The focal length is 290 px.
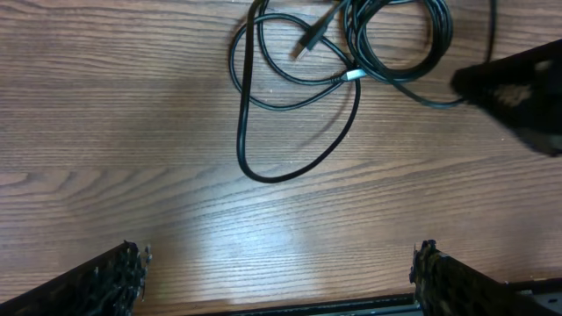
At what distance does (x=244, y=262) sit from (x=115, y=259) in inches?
11.42

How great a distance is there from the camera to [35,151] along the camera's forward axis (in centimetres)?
27.7

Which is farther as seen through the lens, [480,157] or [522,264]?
[522,264]

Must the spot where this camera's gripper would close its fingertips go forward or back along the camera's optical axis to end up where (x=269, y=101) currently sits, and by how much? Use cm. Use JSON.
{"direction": "forward", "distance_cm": 19.6}

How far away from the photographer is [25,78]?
25.5cm

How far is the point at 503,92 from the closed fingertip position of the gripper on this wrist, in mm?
217

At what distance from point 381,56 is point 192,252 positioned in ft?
0.997

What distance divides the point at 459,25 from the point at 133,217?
1.320 feet

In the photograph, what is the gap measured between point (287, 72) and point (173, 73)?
0.360 ft

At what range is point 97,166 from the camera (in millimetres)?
289

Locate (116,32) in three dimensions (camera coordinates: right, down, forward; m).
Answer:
(-0.148, -0.112, 0.253)

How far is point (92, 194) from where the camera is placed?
0.979ft

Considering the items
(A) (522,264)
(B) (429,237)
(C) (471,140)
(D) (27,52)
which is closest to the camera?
(D) (27,52)

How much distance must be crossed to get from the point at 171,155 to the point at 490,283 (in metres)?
0.283

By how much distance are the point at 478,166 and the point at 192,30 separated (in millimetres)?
361

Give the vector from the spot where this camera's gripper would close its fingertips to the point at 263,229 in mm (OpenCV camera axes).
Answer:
(-21, 51, 246)

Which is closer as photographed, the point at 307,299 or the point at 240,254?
the point at 240,254

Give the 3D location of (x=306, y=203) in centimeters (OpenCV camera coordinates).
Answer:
(2.8, 5.3, 33.7)

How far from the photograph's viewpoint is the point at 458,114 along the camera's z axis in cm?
32.5

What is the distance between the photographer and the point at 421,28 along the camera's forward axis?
11.31 inches

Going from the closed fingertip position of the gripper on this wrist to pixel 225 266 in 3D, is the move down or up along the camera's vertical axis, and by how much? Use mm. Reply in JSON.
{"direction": "down", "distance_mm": 100}

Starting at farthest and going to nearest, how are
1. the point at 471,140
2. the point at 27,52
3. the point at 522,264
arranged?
the point at 522,264 > the point at 471,140 > the point at 27,52

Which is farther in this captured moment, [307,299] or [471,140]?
[307,299]

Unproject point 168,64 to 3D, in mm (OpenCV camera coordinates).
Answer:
(-107, -88, 267)

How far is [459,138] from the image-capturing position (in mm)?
335

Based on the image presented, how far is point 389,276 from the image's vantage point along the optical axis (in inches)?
15.46

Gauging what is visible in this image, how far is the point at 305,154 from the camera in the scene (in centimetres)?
31.6
